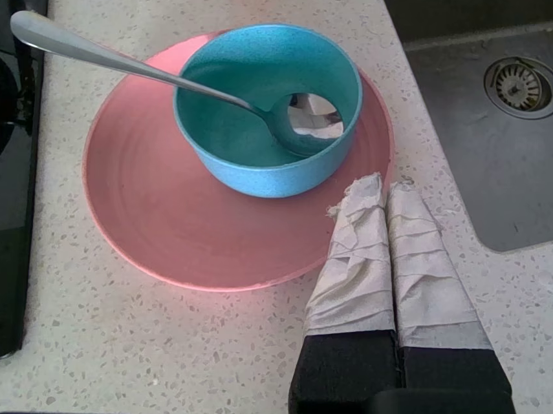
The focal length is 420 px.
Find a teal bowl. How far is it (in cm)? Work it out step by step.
Pixel: (268, 61)
Endpoints: (242, 192), (288, 25)
Size in the image = √((288 - 242)² + (192 - 25)²) = 173 px
True size ≈ 12.0 cm
Distance = focal length · true size / size in the image = 420 · 12.0 / 173 = 29.1 cm
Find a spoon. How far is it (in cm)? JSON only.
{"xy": [302, 119], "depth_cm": 27.6}
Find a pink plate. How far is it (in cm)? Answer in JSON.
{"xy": [216, 239], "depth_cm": 26.6}
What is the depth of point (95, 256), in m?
0.271
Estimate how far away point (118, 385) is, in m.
0.238
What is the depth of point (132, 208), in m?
0.267
